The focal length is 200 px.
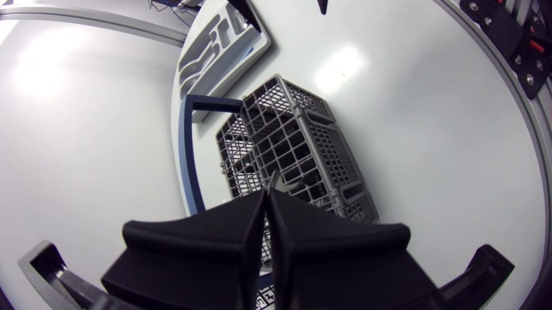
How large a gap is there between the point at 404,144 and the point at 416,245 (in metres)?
0.145

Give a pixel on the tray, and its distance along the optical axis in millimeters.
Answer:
(220,50), 447 millimeters

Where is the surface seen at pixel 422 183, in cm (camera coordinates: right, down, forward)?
(19.5, 4.1, 21.5)

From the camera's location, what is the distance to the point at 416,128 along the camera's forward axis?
0.728 ft

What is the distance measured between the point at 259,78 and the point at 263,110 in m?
0.209

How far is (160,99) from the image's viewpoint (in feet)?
2.688

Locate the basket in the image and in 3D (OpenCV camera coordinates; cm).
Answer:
[292,148], at (1.7, -0.6, 20.8)

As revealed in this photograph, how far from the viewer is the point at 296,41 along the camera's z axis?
35.2 cm

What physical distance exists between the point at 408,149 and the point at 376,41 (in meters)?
0.172

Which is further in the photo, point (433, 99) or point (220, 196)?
point (220, 196)

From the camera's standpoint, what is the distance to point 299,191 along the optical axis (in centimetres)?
20.6

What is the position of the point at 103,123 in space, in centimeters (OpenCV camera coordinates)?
(-66.1, -10.7, 55.8)

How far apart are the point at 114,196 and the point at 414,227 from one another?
2.539ft

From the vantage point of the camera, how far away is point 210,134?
1.789ft

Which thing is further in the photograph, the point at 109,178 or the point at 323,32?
the point at 109,178

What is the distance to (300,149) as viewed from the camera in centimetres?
21.7

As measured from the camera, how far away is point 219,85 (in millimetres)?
437

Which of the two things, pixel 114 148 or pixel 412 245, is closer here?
pixel 412 245

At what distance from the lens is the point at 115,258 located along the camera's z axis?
0.404m
